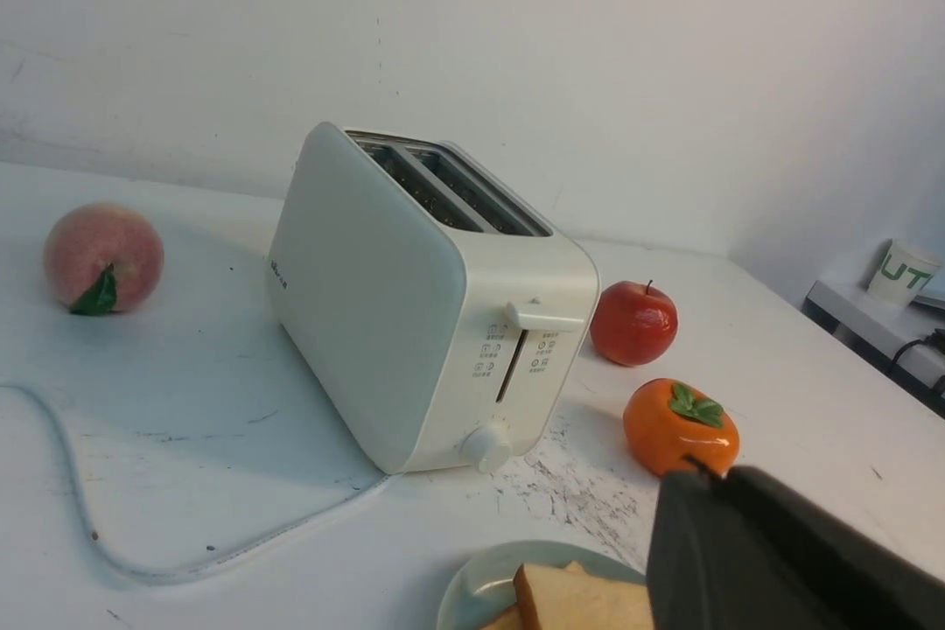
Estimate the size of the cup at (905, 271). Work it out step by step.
Physical size: about 8.5 cm
Edges: (889, 303), (917, 250)
Size in pixels = sqrt((917 - 889)^2 + (303 - 250)^2) = 60 px
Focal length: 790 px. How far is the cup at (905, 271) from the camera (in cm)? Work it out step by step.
Distance from the camera = focal length * physical size / size in pixels = 790 * 8.5 / 60 = 111.9 cm
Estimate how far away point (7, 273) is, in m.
0.532
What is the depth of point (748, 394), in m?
0.745
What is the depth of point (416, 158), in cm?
55.0
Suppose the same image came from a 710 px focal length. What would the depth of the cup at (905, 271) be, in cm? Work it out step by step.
Distance from the camera = focal length * physical size / size in pixels = 710 * 8.5 / 60 = 100.6 cm
